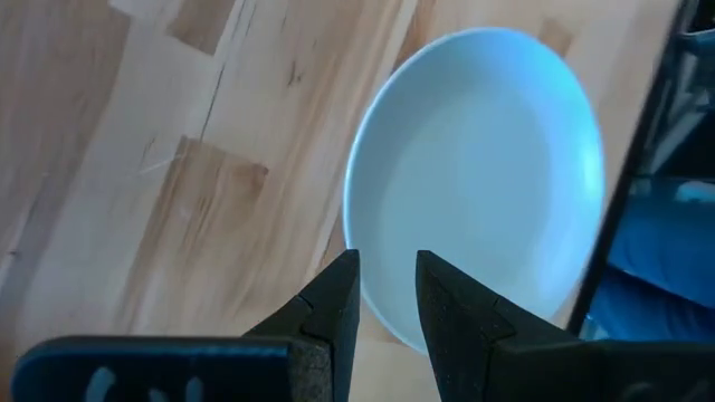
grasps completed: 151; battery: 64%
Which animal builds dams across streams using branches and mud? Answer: Beavers build dams across streams with branches and mud.
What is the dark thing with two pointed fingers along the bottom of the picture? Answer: It looks like my own gripper, with its two black fingers apart.
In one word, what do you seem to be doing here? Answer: Grasping
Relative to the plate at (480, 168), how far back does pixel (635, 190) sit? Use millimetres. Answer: 70
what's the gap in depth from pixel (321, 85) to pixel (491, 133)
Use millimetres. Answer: 46
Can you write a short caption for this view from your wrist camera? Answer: A black gripper reaches toward a pale oval plate on a wooden surface.
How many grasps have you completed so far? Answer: 151 grasps
